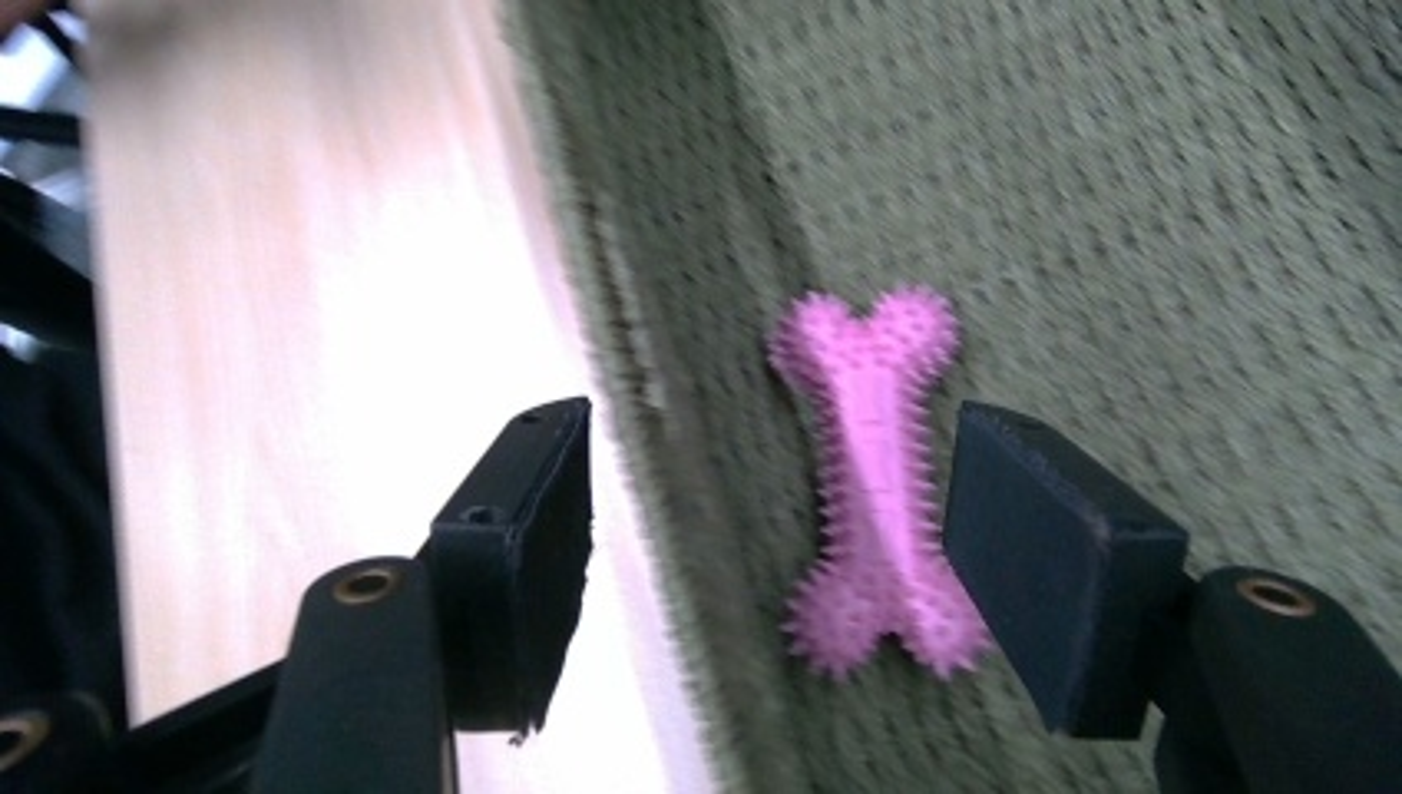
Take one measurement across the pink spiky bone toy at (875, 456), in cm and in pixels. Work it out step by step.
Real size ≈ 9.5 cm
Endpoints: (867, 315), (886, 632)
Apparent size = √((886 − 867)² + (632 − 315)²) = 318 px
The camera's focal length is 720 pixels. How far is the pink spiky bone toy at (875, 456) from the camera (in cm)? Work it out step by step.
Depth = focal length × real size ÷ apparent size = 720 × 9.5 ÷ 318 = 21.5 cm
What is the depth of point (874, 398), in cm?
21.8
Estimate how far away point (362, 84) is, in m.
0.332
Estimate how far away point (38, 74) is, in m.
1.289
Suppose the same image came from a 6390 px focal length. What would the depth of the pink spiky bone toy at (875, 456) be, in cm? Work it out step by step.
Depth = focal length × real size ÷ apparent size = 6390 × 9.5 ÷ 318 = 190.9 cm
